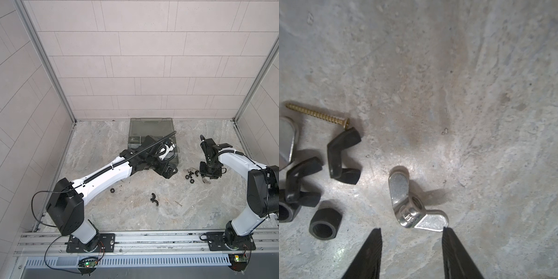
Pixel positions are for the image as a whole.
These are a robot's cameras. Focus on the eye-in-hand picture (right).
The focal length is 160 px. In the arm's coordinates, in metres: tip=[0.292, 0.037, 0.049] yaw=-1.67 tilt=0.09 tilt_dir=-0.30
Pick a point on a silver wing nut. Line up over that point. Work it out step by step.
Silver wing nut: at (413, 204)
Where the gripper would land: (409, 206)
Error right in the picture ≈ 0.004 m
Error up in the picture ≈ 0.000 m
Picture right, in the arm's axes = (cos(yaw), sin(yaw)) = (cos(-1.67), sin(-1.67)) = (-0.099, -0.995)
Picture up, in the arm's axes = (-sin(yaw), cos(yaw)) = (0.995, -0.099)
Move = error right × picture right + error up × picture up = 0.004 × (-0.099, -0.995) + 0.000 × (0.995, -0.099) = (0.000, -0.004) m
Target = tip + move = (0.292, 0.037) + (0.000, -0.004) = (0.292, 0.033) m
Length of the move = √(0.000² + (-0.004)²) = 0.004 m
Lined up before the move (within 0.02 m)? 0.004 < 0.02, so yes
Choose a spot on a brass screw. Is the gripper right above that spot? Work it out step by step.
Brass screw: at (317, 116)
Where the gripper would land: (409, 206)
Error right in the picture ≈ -0.055 m
Error up in the picture ≈ 0.060 m
Picture right, in the arm's axes = (cos(yaw), sin(yaw)) = (cos(-1.67), sin(-1.67)) = (-0.099, -0.995)
Picture up, in the arm's axes = (-sin(yaw), cos(yaw)) = (0.995, -0.099)
Move = error right × picture right + error up × picture up = -0.055 × (-0.099, -0.995) + 0.060 × (0.995, -0.099) = (0.065, 0.049) m
Target = tip + move = (0.292, 0.037) + (0.065, 0.049) = (0.357, 0.086) m
Length of the move = √(0.065² + 0.049²) = 0.081 m
Lined up (within 0.02 m)? 0.081 ≥ 0.02, so no
